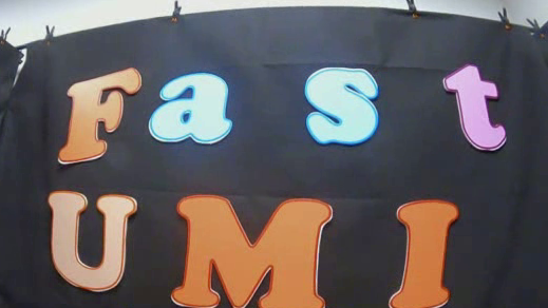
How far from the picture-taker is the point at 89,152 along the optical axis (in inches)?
36.74

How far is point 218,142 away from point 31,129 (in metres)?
0.728

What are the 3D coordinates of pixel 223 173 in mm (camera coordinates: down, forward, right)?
(55, 855, -126)

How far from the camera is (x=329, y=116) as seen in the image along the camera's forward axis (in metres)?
0.873

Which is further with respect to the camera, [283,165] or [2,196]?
[2,196]

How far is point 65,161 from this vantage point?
93.7cm

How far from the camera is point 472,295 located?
2.274ft

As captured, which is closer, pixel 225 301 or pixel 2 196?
pixel 225 301

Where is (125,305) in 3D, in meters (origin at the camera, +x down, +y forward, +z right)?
(0.461, 0.772, -0.384)

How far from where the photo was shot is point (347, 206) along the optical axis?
796mm

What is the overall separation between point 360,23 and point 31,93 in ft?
3.961

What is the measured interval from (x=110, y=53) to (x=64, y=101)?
25.1cm

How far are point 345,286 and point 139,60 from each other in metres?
0.966

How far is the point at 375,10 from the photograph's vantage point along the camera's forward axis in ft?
3.254

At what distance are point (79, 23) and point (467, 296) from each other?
1.759m

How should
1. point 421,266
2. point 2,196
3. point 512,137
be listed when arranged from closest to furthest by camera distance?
point 421,266 < point 512,137 < point 2,196

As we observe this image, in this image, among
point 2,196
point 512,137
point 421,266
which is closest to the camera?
point 421,266

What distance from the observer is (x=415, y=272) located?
0.731 meters

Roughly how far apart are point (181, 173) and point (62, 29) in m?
1.032

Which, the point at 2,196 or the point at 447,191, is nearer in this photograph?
the point at 447,191

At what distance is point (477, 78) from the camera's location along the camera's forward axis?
875 mm

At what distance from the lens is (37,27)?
1249 millimetres

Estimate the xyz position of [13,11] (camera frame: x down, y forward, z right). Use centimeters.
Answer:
(-95.7, 135.2, -138.9)
